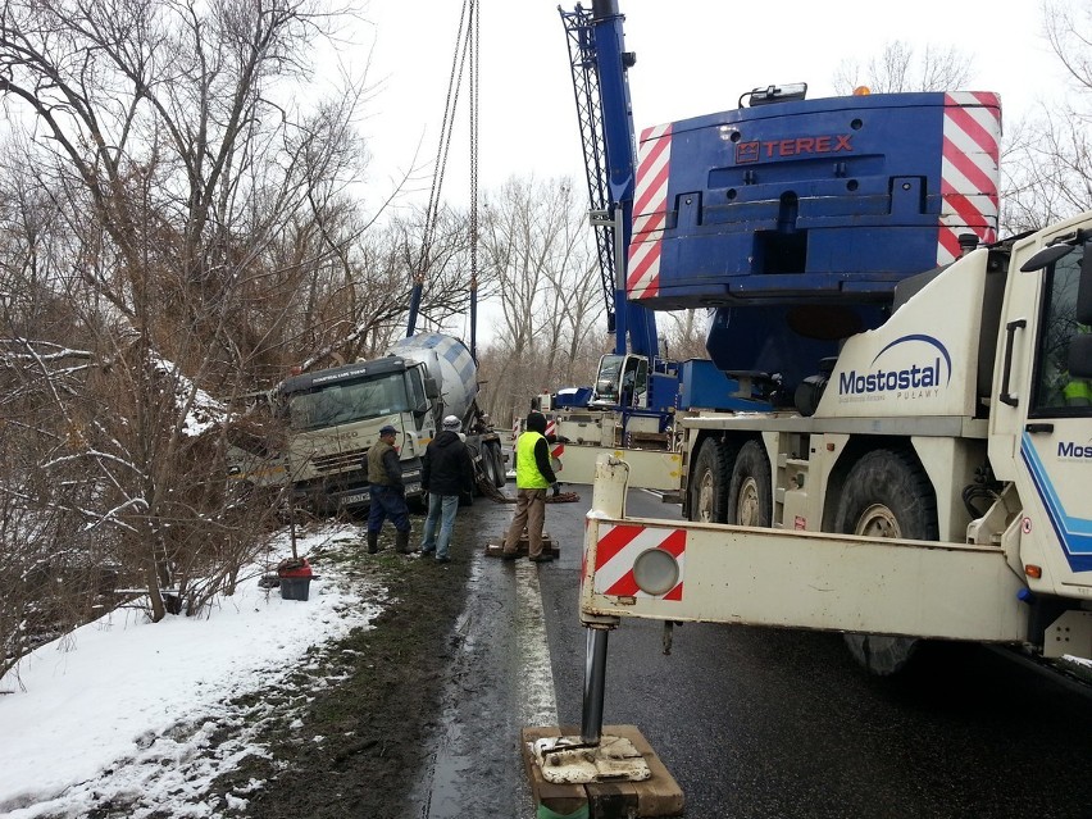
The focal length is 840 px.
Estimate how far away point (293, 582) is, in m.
6.79
